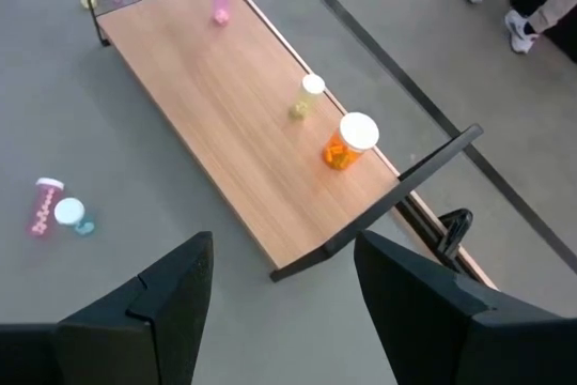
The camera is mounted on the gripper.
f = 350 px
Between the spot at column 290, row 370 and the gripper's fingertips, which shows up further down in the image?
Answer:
the spot at column 290, row 370
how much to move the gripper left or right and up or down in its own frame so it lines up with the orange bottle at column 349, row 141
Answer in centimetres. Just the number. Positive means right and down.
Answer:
(8.4, 2.5)
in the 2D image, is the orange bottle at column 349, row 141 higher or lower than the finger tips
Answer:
higher
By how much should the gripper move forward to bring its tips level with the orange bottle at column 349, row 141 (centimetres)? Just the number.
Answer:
26.6
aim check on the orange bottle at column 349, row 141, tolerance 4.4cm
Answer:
no
